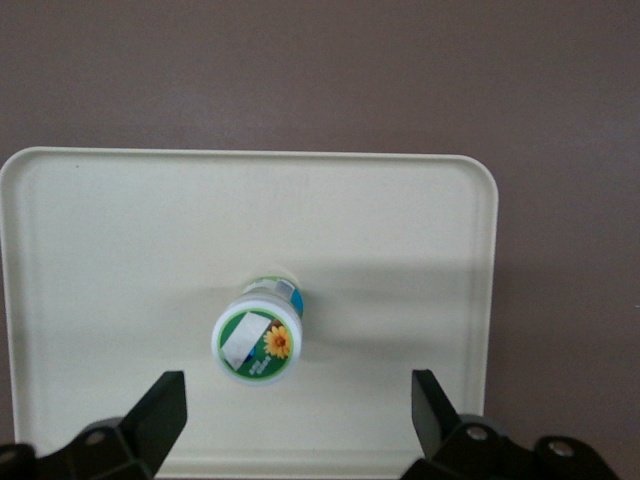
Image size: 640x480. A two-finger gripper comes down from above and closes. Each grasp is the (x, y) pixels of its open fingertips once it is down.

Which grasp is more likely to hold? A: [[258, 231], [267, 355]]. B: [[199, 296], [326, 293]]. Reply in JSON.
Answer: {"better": "B", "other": "finger_hits_object"}

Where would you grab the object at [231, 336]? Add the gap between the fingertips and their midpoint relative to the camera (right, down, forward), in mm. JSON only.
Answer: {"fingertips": [[210, 306], [315, 346]], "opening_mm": 77, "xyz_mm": [-42, 59, 264]}

